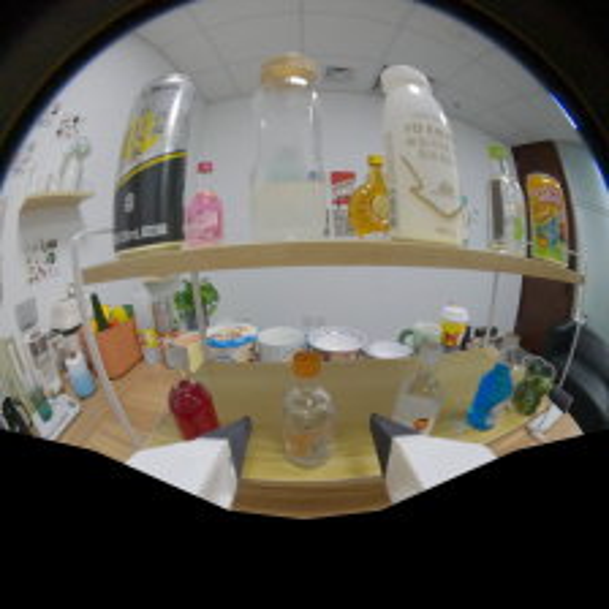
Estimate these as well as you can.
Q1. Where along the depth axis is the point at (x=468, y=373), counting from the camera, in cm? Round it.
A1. Its depth is about 27 cm.

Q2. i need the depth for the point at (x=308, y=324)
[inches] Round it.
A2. The camera is 82 in from the point at (x=308, y=324).

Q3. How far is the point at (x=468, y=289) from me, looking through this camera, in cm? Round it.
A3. That's 198 cm.

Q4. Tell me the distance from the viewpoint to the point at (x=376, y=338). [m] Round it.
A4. Looks like 2.12 m.

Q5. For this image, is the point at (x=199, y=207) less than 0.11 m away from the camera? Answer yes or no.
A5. No

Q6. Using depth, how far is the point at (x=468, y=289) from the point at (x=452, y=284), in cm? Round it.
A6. I get 24 cm.

